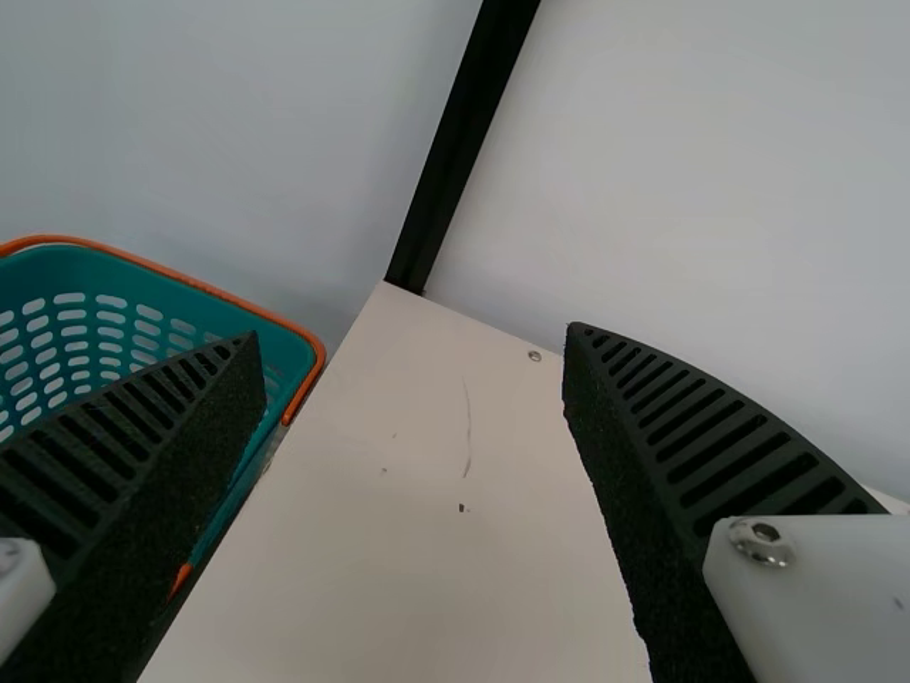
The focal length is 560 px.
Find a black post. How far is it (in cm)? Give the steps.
Position in the image: (462, 143)
Edge pixels: (437, 131), (479, 148)
Span in pixels = sqrt((479 - 437)**2 + (148 - 131)**2) = 45 px
True span ~ 3.8 cm
Distance = focal length * true span / span in pixels = 560 * 3.8 / 45 = 47.3 cm
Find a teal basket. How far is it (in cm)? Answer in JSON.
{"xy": [171, 305], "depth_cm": 50.1}
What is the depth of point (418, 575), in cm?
33.1
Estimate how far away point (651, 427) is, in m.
0.091
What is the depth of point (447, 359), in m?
0.485
